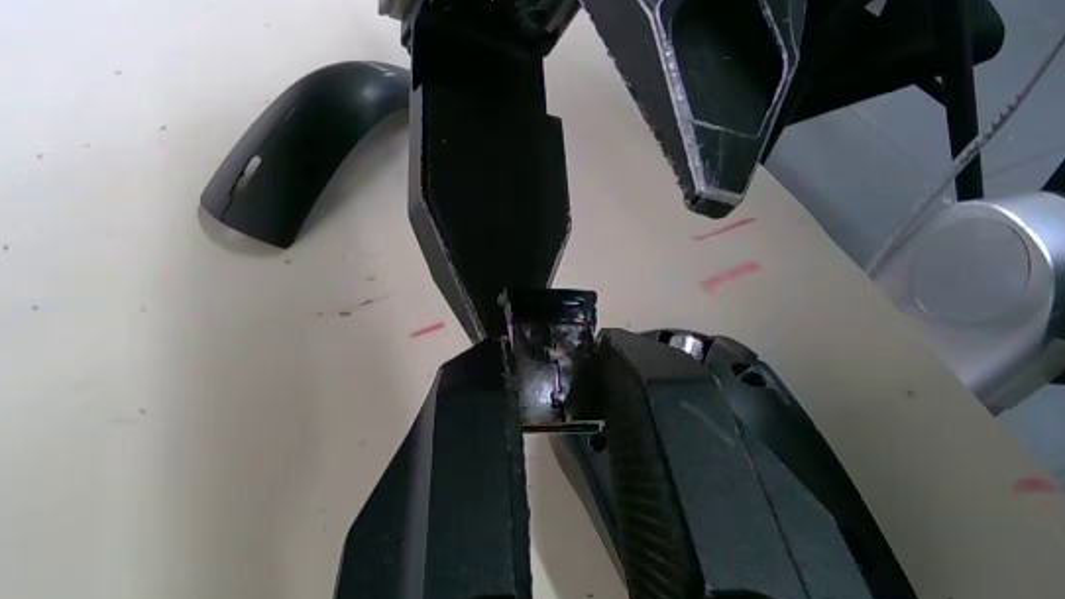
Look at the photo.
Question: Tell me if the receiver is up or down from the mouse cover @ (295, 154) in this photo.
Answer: Down

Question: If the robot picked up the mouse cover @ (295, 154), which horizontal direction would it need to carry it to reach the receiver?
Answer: Right

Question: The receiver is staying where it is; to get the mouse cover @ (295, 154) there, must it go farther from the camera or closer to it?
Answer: Closer

